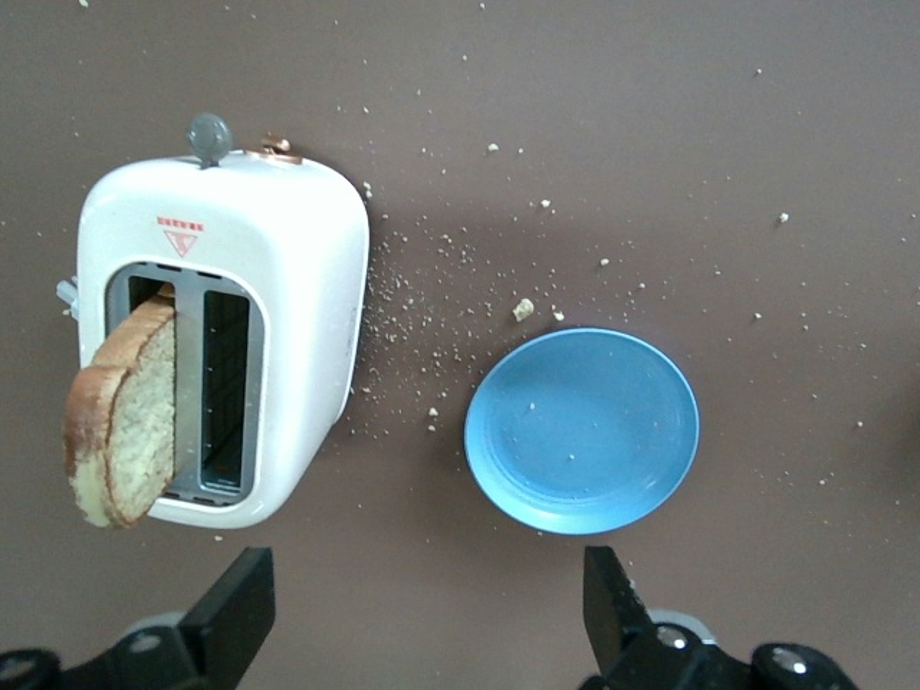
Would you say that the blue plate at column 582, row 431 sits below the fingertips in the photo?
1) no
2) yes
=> 1
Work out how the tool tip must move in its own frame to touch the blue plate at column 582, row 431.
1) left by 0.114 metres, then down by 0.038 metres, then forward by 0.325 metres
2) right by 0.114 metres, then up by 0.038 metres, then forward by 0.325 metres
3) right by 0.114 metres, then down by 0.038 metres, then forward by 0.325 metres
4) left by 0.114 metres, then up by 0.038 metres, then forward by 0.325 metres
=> 3
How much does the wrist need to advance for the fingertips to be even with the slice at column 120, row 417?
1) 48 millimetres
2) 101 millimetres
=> 2
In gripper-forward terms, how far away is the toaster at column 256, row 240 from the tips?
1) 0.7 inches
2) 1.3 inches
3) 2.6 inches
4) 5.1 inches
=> 4
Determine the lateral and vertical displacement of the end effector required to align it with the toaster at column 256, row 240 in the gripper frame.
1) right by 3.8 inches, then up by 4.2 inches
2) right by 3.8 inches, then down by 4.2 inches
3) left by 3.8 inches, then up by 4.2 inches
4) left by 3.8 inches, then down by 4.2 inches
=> 3
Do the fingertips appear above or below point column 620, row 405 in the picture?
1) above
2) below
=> 2
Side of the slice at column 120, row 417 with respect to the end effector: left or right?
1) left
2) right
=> 1
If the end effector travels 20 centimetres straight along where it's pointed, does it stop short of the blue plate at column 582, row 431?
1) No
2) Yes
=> 2
